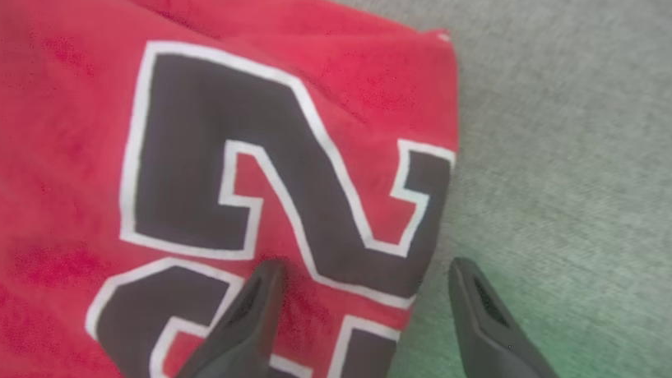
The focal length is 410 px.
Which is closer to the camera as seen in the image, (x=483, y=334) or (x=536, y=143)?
(x=483, y=334)

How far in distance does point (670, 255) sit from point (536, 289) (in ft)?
0.116

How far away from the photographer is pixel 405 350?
107mm

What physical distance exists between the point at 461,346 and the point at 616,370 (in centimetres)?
4.5

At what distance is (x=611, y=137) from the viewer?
0.353 feet

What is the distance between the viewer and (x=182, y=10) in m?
0.133

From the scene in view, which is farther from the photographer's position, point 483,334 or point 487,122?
point 487,122

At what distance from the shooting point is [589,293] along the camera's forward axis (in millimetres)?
101

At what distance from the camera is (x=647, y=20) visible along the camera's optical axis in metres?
0.113

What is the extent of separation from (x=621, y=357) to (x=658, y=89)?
0.074 m

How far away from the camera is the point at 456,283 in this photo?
0.096m

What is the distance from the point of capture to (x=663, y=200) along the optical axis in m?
0.102

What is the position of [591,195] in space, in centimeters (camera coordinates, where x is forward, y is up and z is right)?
(10.5, -0.2, 6.9)

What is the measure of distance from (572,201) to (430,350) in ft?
0.181

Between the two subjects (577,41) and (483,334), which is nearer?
(483,334)

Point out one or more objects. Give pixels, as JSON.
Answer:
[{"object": "garment", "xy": [35, 193]}]

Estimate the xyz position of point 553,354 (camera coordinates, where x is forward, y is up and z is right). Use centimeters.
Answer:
(10.0, -4.3, 5.6)

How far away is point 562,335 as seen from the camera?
0.100 meters
